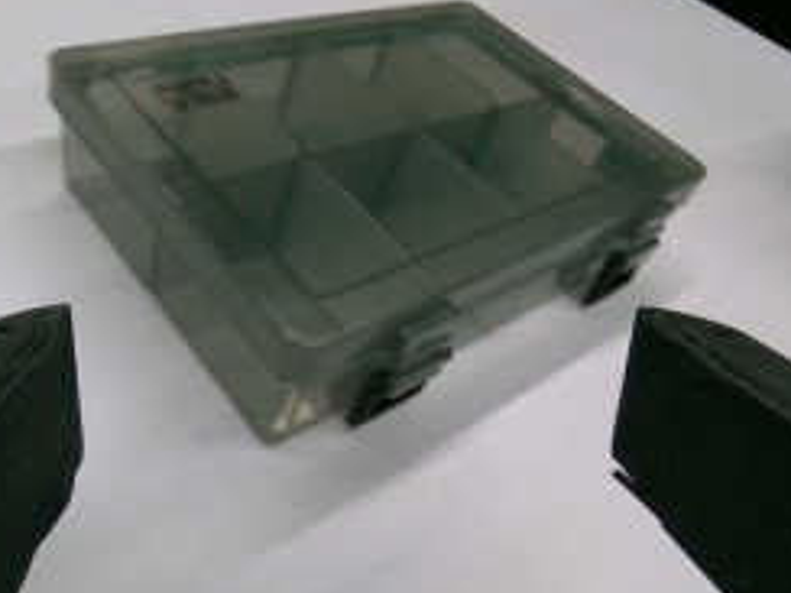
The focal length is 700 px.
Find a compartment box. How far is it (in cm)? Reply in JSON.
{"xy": [354, 176], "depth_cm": 22.3}
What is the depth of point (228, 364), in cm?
19.2
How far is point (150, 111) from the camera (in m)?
0.206
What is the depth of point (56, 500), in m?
0.091
